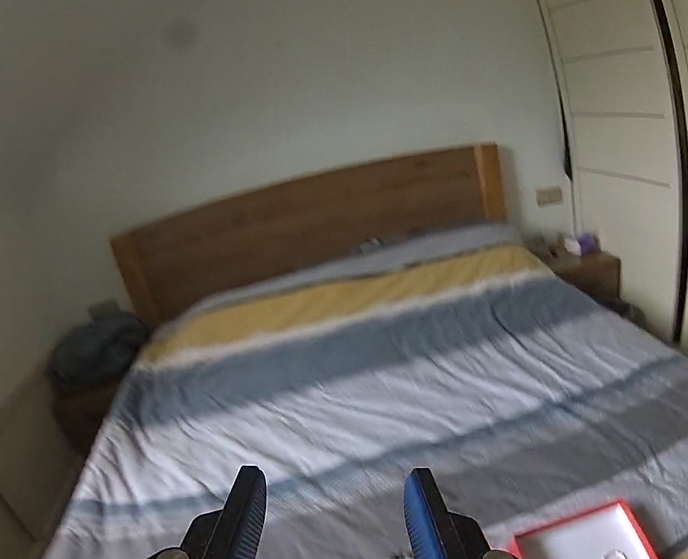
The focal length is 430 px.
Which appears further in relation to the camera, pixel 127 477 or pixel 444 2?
pixel 444 2

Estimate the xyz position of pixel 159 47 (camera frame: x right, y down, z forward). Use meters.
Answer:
(-0.831, -1.136, 1.699)

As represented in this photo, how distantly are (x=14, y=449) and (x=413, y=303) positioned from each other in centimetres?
168.0

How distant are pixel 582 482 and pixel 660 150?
1542 mm

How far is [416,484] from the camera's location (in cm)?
10.2

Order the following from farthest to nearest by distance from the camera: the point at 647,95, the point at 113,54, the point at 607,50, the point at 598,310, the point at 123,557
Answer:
the point at 113,54, the point at 607,50, the point at 647,95, the point at 598,310, the point at 123,557

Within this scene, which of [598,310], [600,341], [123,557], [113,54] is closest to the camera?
[123,557]

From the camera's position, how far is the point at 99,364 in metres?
1.690

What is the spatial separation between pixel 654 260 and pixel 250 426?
6.046ft

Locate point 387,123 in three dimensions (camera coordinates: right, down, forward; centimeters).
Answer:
(20.2, -74.2, 194.5)

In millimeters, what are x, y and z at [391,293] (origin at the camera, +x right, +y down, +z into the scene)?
(176, 52, 1603)

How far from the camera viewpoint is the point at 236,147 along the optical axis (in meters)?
1.878

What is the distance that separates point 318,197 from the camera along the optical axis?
193.7cm

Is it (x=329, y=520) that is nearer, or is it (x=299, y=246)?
(x=329, y=520)

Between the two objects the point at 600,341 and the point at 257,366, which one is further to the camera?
the point at 257,366

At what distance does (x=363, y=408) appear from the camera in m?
1.003

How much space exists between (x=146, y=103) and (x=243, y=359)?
1304 mm

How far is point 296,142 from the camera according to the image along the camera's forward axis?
6.280 feet

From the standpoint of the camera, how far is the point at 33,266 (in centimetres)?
178.6

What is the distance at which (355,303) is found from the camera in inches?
62.25

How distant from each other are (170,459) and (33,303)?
4.442ft

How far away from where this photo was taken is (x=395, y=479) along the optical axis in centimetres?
75.5

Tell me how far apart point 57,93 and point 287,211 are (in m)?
1.338
